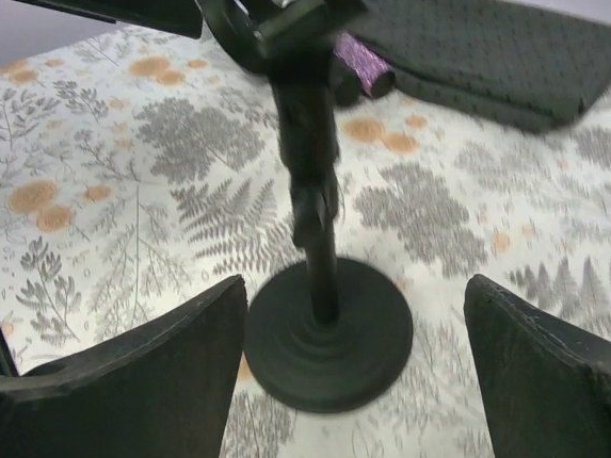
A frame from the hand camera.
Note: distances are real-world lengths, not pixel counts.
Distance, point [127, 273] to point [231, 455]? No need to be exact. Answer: 162 millimetres.
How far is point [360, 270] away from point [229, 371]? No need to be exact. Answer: 202 millimetres.
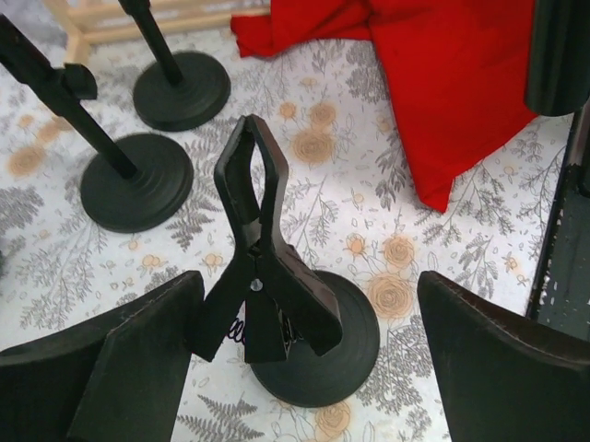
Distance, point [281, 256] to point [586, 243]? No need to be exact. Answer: 328 millimetres.
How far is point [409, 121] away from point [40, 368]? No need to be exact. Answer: 392 millimetres.
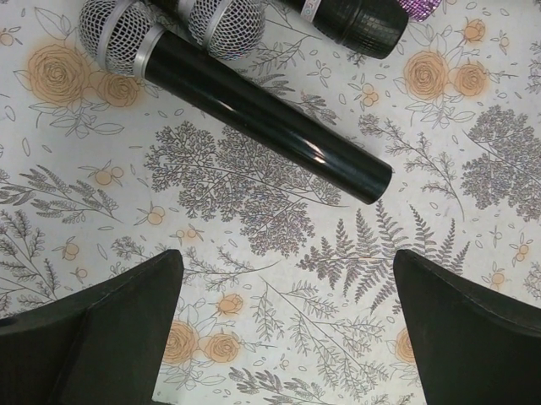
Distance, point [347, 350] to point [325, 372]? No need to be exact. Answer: 28 millimetres.
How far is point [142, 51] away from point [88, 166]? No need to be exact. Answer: 99 millimetres.
